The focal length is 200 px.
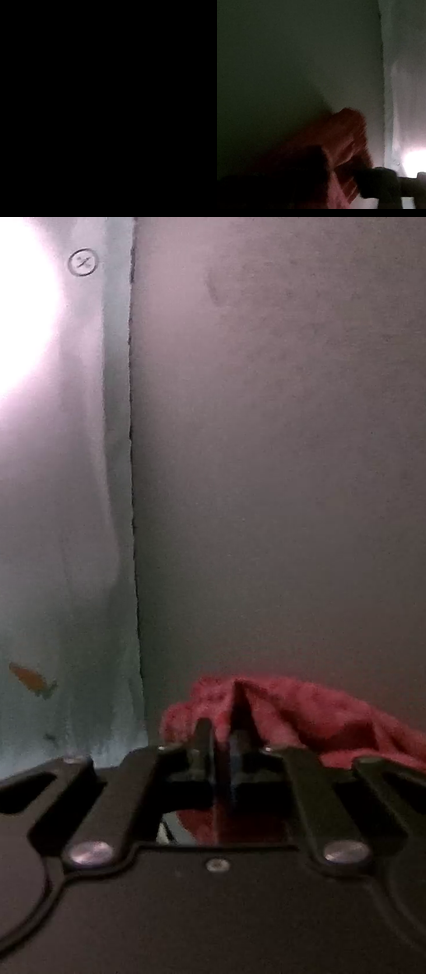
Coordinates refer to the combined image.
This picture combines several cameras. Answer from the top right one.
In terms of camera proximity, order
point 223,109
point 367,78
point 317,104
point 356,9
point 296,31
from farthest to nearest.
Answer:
point 367,78
point 356,9
point 317,104
point 296,31
point 223,109

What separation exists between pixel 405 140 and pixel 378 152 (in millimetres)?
88

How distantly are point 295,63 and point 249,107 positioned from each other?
0.232 feet

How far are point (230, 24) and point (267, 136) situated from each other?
10.8 centimetres

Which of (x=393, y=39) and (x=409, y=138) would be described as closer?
(x=393, y=39)

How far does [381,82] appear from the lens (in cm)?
46.0

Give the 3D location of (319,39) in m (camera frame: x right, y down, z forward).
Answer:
(-0.003, -0.079, 0.233)

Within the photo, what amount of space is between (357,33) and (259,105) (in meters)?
0.219

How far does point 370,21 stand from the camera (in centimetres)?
35.6

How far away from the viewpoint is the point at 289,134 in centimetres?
21.3

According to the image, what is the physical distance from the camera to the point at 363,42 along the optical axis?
1.120ft

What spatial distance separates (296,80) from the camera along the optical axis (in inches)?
8.34

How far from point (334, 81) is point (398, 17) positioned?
0.226 meters

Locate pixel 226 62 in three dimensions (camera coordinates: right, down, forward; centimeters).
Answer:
(-7.3, -3.3, 14.0)

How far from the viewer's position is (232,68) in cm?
14.4

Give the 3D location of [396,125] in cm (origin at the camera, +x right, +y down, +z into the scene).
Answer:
(20.8, 5.8, 52.3)

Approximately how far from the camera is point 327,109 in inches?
10.79

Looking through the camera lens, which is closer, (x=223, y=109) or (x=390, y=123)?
(x=223, y=109)

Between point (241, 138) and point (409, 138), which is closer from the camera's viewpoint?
point (241, 138)

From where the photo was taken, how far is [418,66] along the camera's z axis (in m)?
0.398

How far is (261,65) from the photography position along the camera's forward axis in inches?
6.65

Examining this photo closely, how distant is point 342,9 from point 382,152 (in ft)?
1.453

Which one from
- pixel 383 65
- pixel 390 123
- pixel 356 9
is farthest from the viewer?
pixel 390 123
